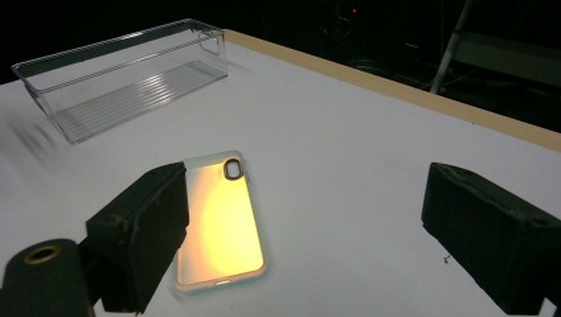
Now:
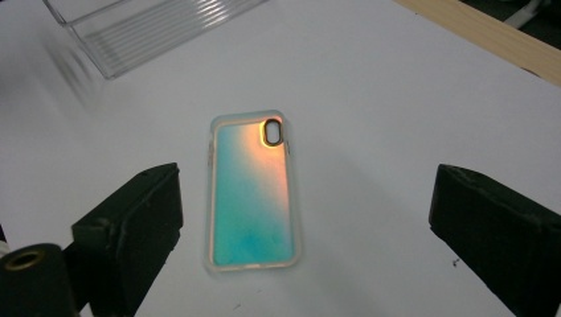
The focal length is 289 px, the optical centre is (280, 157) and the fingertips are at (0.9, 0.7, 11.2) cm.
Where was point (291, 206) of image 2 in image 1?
[257, 223]
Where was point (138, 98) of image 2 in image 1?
[102, 156]
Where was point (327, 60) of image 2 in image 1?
[275, 115]
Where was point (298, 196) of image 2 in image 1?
[262, 218]
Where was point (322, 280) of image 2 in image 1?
[294, 285]
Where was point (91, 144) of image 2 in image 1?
[51, 198]
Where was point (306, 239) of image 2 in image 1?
[273, 253]
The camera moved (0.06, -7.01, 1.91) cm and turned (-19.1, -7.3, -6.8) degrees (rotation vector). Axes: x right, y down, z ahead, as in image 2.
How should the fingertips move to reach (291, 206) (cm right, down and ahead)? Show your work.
Match in image 1: (257, 223)
Lens distortion: small
Corrected for the turn = (257, 223) rotated by (19.1, 7.3, 6.8) degrees = (292, 125)
Shift in y = 125 - 206 = -81 px
Pixels from centre = 125 - 157 = -32 px
Depth = (focal length × move down - pixels from centre × move ahead) / shift = (289 × (-7.01) - (-32) × 1.91) / (-81) = (-2025.89 - (-61.12)) / (-81) = -1964.77 / (-81) = 24.3 cm
Right of the camera = (x - centre x) × depth / focal length = (291 - 280) × 24.3 / 289 = 0.9 cm
Down from the camera = (y - centre y) × depth / focal length = (206 - 157) × 24.3 / 289 = 4.1 cm
Offset = (right, down, depth) - fingertips = (0.9, 4.1, 24.3) - (0.9, 0.7, 11.2) = (0.0, 3.4, 13.1) cm
If I closed now, would that point be between the fingertips? no
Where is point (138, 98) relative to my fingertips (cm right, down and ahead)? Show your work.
Match in image 1: (102, 156)
Lens distortion: small
Corrected for the turn = (102, 156) rotated by (19.1, 7.3, 6.8) degrees = (146, 40)
Shift in y = 40 - 98 = -58 px
Pixels from centre = 40 - 157 = -117 px
Depth = (focal length × move down - pixels from centre × move ahead) / shift = (289 × (-7.01) - (-117) × 1.91) / (-58) = (-2025.89 - (-223.47)) / (-58) = -1802.42 / (-58) = 31.1 cm
Right of the camera = (x - centre x) × depth / focal length = (138 - 280) × 31.1 / 289 = -15.3 cm
Down from the camera = (y - centre y) × depth / focal length = (98 - 157) × 31.1 / 289 = -6.3 cm
Offset = (right, down, depth) - fingertips = (-15.3, -6.3, 31.1) - (0.9, 0.7, 11.2) = (-16.2, -7.0, 19.9) cm
If I closed now, would that point be between the fingertips? no
